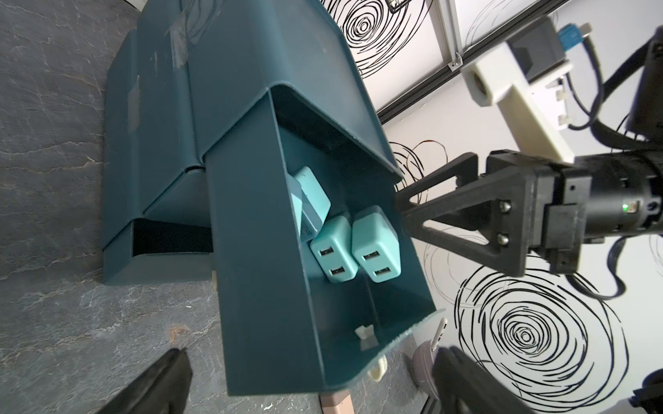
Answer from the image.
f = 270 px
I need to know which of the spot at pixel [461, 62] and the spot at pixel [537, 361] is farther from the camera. the spot at pixel [461, 62]
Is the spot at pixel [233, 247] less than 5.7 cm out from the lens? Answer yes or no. no
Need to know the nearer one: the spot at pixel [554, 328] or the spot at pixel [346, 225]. the spot at pixel [346, 225]
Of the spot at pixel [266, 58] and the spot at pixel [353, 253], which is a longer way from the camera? the spot at pixel [353, 253]
